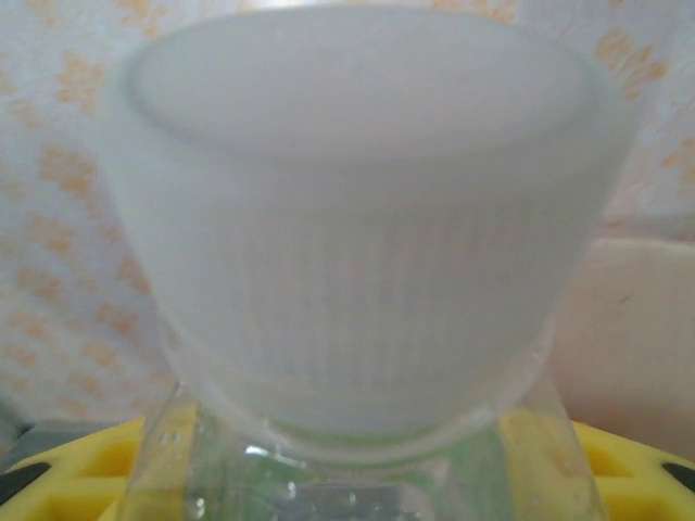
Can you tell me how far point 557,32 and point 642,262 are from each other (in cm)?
18.2

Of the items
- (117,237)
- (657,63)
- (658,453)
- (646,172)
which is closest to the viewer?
(658,453)

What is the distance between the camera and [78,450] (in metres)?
0.07

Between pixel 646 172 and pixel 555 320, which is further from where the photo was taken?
pixel 555 320

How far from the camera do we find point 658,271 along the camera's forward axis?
0.31 m

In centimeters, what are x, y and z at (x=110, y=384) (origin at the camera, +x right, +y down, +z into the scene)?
(-34.5, 18.3, 60.2)

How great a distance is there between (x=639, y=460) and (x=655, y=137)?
0.932 ft

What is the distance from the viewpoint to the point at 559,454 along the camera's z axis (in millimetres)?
71

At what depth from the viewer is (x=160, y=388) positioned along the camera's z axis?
583 millimetres

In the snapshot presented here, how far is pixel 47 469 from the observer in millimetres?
62

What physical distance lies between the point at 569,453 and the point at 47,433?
85.0cm

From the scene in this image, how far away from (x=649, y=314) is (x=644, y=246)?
0.170 feet

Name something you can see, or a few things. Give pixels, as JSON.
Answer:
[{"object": "white cap", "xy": [358, 217]}]

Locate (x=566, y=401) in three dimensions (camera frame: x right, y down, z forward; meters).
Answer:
(0.195, 0.131, 0.383)

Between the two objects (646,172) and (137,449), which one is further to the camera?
(646,172)

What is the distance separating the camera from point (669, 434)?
365mm

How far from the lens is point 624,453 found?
66mm

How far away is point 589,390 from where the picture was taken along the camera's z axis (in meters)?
0.38
